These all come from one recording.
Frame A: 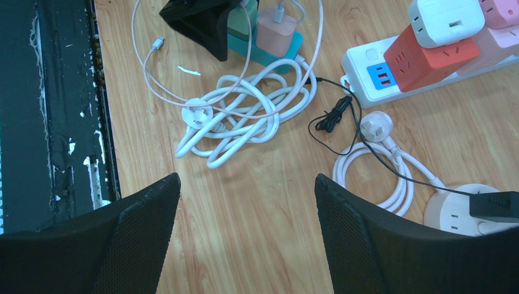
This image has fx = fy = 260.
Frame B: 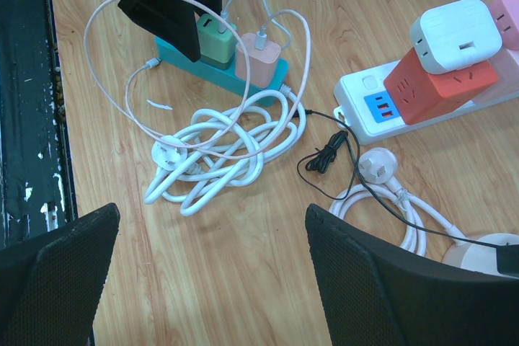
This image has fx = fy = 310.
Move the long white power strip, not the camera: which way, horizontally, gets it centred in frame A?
Left.

